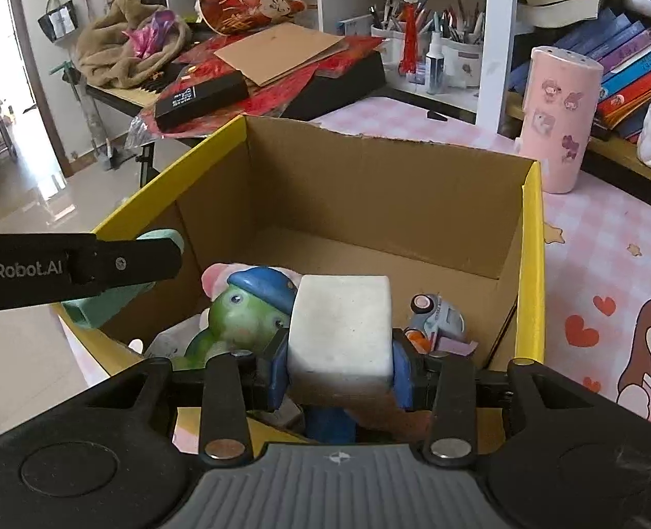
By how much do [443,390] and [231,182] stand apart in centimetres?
28.6

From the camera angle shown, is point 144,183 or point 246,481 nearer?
point 246,481

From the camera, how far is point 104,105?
211.0 cm

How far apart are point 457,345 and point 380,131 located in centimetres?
39.9

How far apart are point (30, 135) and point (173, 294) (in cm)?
288.6

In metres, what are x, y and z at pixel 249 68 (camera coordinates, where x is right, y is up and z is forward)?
(-0.144, 0.360, 0.638)

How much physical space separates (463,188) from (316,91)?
0.40m

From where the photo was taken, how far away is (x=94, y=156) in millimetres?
2234

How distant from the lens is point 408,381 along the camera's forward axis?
0.10m

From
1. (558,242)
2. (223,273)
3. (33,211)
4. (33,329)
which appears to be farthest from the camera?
(33,211)

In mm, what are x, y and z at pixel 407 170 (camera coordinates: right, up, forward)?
(62, 71, 283)

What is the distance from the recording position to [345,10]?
742mm

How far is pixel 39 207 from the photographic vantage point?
6.332 feet

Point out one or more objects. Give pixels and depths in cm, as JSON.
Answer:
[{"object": "yellow cardboard box", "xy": [532, 232], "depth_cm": 19.4}, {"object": "white foam block", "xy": [341, 330], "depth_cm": 12.4}, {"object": "pink tumbler", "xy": [558, 119], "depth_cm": 35.2}, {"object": "green frog toy", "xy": [243, 310], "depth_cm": 17.7}]

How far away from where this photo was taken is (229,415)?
0.224ft

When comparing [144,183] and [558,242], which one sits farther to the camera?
[144,183]

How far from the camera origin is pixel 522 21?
1.406 ft

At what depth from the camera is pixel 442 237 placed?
1.023 ft
